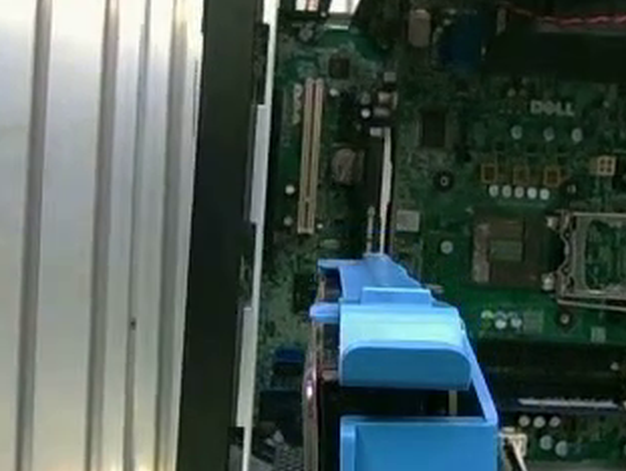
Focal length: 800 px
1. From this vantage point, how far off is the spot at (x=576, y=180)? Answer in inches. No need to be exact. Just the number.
18
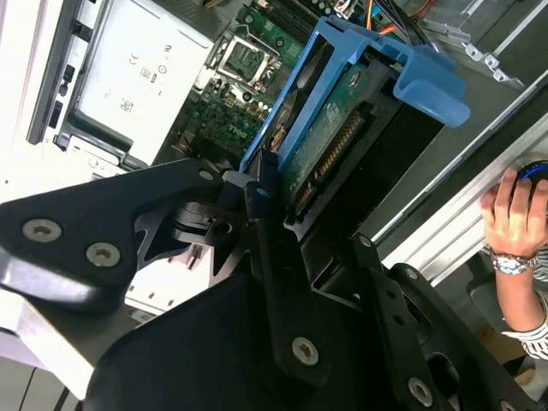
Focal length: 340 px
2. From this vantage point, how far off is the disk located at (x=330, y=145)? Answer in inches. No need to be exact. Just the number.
5
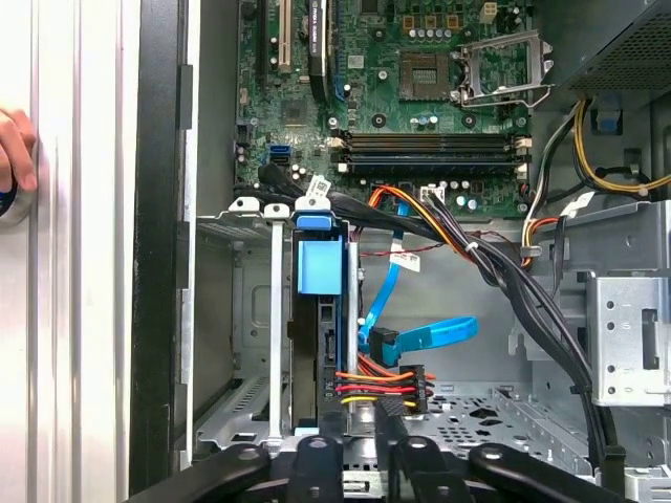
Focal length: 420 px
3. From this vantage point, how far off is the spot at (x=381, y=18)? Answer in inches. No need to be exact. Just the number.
14
